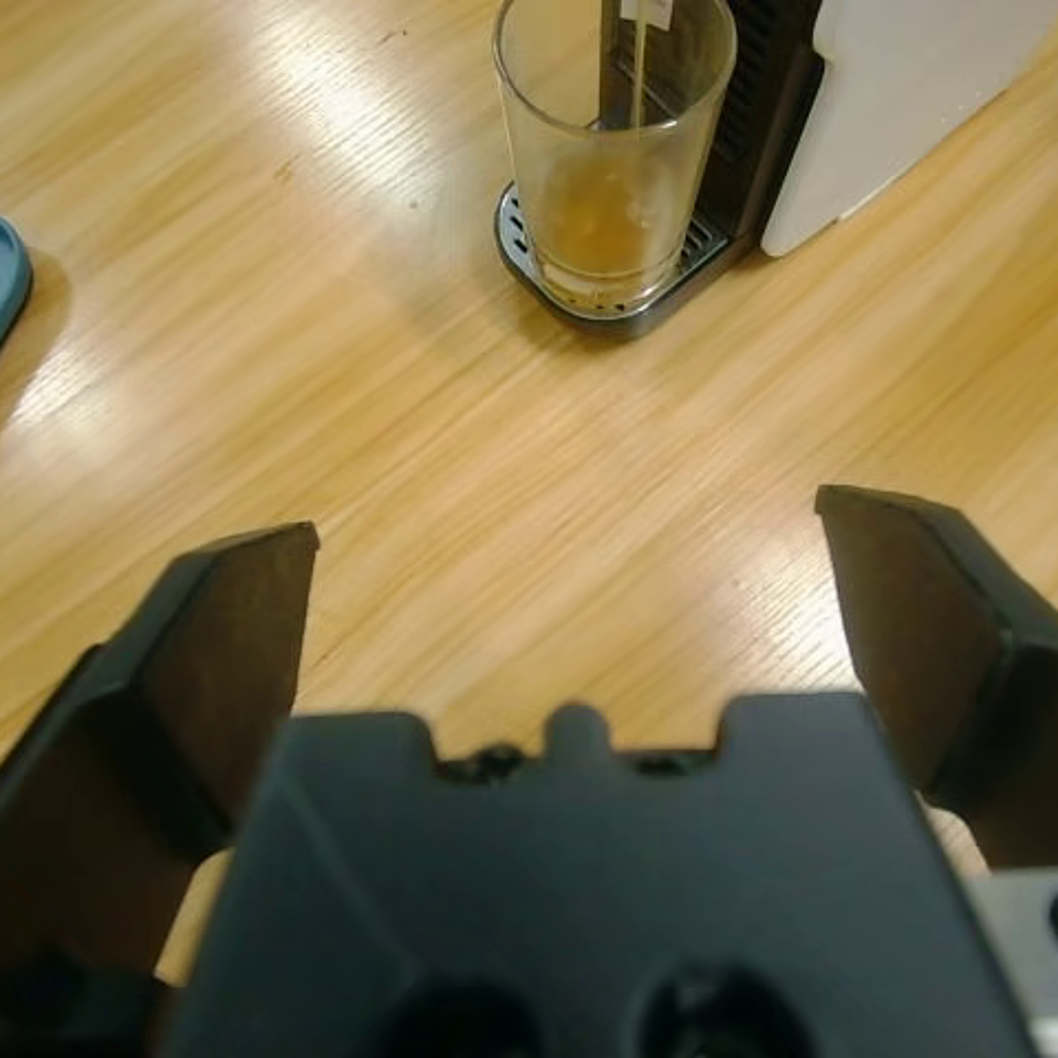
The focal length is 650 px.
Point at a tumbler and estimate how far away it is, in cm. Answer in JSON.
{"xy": [611, 137], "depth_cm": 19.1}
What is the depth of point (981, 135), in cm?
31.3
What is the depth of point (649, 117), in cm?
25.4
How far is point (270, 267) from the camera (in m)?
0.300
